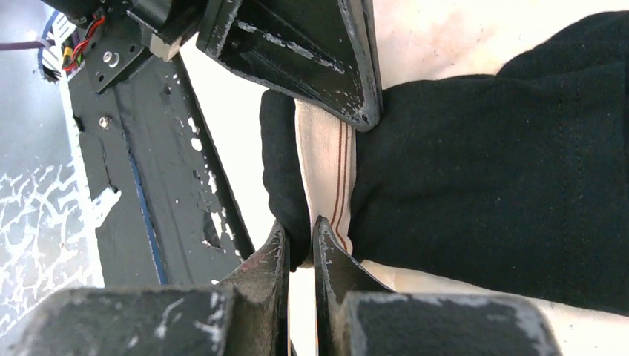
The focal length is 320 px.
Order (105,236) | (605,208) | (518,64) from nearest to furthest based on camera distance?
1. (605,208)
2. (518,64)
3. (105,236)

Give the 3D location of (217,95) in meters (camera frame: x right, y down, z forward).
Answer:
(-0.069, -0.060, 0.226)

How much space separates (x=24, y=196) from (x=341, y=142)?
323 mm

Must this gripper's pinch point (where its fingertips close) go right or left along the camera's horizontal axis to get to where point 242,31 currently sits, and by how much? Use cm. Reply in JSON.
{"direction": "left", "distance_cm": 2.5}

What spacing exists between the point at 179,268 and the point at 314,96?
0.15m

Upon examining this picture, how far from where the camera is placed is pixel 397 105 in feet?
0.50

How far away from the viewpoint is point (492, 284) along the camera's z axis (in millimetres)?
130

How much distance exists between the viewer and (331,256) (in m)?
0.10

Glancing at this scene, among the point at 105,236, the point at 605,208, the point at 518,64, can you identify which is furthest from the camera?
the point at 105,236

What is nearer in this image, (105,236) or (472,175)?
(472,175)

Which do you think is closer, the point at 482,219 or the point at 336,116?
the point at 482,219

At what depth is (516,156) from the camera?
0.13m

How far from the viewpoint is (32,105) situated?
1.063ft

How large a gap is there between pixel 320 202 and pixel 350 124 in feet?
0.14

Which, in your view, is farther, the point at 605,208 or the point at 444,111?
the point at 444,111

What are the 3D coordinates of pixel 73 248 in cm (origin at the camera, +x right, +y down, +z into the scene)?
(-19.5, 5.5, 25.5)

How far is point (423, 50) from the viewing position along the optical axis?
169mm

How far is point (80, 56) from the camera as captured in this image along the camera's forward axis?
296mm

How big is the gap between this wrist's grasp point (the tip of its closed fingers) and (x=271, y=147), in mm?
41

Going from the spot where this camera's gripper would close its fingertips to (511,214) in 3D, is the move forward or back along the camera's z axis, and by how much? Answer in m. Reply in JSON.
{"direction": "back", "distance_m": 0.021}

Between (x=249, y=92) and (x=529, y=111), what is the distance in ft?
0.52

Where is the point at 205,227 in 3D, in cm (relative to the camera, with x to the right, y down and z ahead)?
(-7.1, 3.1, 20.9)

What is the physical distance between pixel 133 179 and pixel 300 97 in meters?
0.16

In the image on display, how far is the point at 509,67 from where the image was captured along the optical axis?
0.465 ft

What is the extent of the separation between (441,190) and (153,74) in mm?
237

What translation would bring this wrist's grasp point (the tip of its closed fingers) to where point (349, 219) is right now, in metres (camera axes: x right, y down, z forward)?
(0.021, -0.001, 0.009)

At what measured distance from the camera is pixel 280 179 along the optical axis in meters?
0.15
